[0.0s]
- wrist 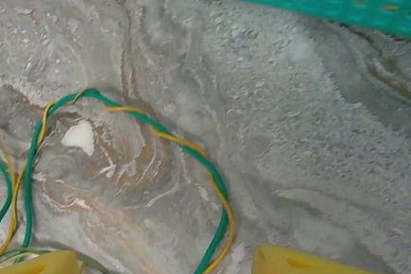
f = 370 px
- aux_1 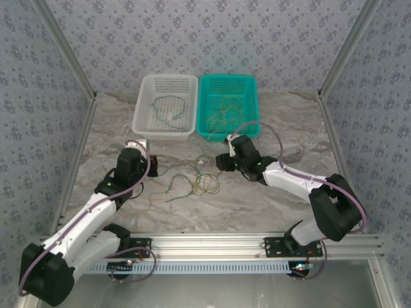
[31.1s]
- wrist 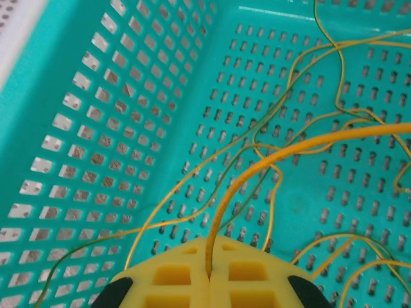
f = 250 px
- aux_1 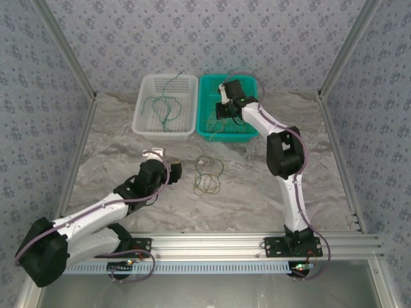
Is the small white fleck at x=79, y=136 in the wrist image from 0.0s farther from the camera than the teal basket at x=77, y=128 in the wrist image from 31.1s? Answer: Yep.
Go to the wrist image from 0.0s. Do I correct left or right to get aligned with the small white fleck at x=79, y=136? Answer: Left.
